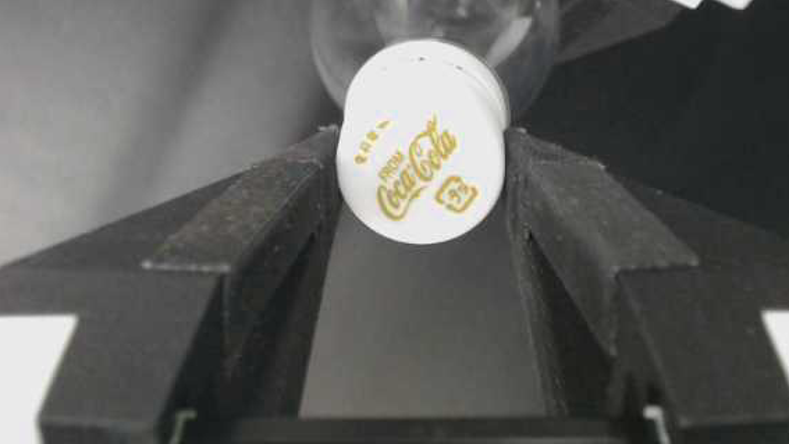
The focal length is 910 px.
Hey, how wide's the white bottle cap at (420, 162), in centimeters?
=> I'd put it at 2.8 centimeters.
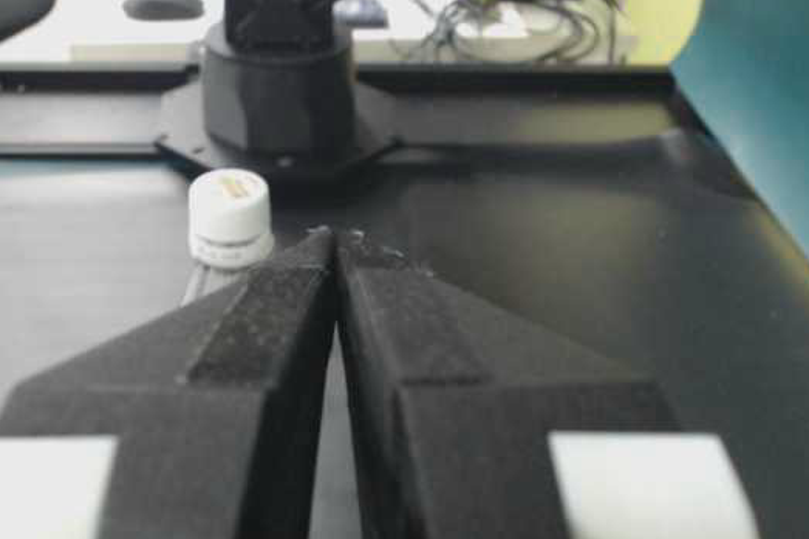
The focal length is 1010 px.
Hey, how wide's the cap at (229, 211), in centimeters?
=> I'd put it at 3.3 centimeters.
